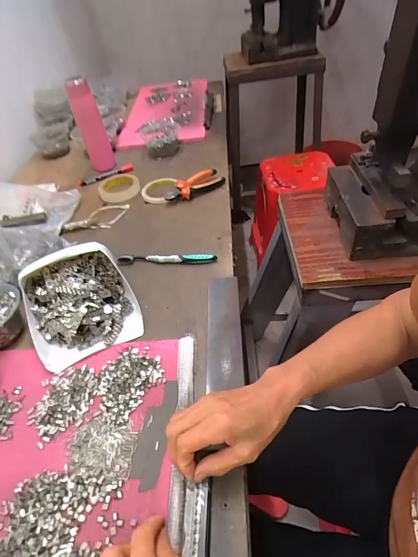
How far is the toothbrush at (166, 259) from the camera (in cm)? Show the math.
Opposite edges: (117, 259), (217, 259)
Real size across the view: about 18.4 cm
Size in pixels = 217 - 117 = 100 px
Focal length: about 330 px
Depth = focal length * real size / size in pixels = 330 * 18.4 / 100 = 60.7 cm
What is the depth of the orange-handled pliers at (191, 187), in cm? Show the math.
Opposite edges: (166, 201), (223, 176)
Real size across the view: about 14.4 cm
Size in pixels = sqrt((223 - 166)^2 + (201 - 176)^2) = 62 px
Depth = focal length * real size / size in pixels = 330 * 14.4 / 62 = 76.6 cm
